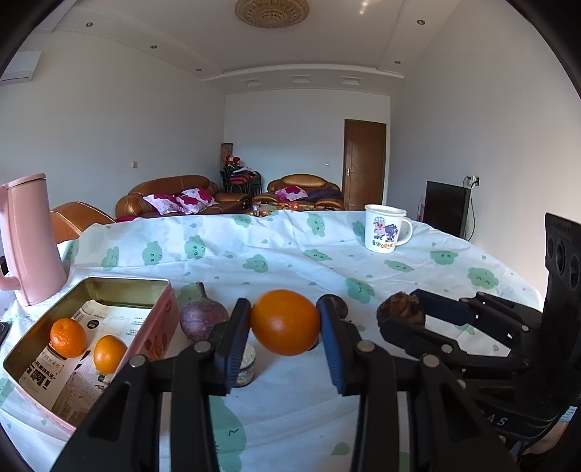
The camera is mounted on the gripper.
If the camera's far clipping plane were pulled steadily inward, which of the purple fruit at [198, 317] or the orange at [285, 321] would get clipped first?
a) the orange
b) the purple fruit
b) the purple fruit

If the purple fruit at [198, 317] gets towed away from the middle of the image, which side goes last, left or right?
a) left
b) right
b) right

Suppose I mirror this picture across its horizontal axis. Would the purple fruit at [198, 317] then appear on the right or left?
a) left
b) right
a) left

With focus locked on the purple fruit at [198, 317], does the orange at [285, 321] sit behind the focus or in front of the focus?
a) in front of the focus
b) behind the focus
a) in front of the focus

